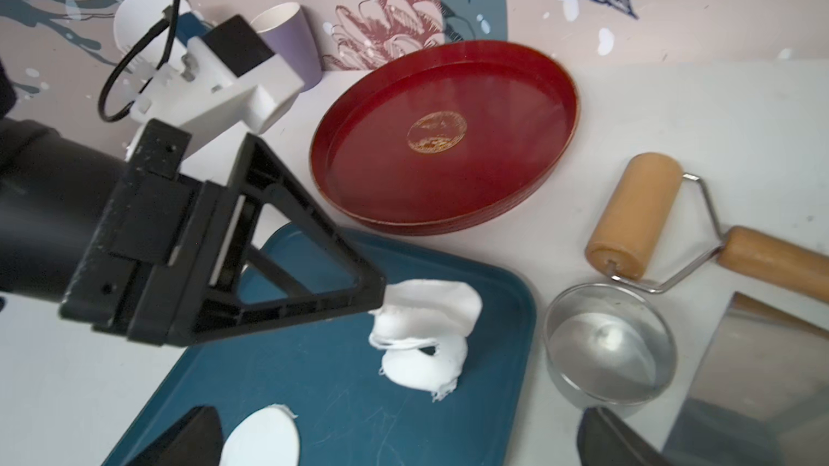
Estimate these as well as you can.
Which way is the wooden rolling pin seen at (781, 261) from the gripper, left or right? Answer: right
Compute the depth of the wooden rolling pin seen at (781, 261) in camera coordinates. I need it in inches. Roughly is fine. Answer: 9 in
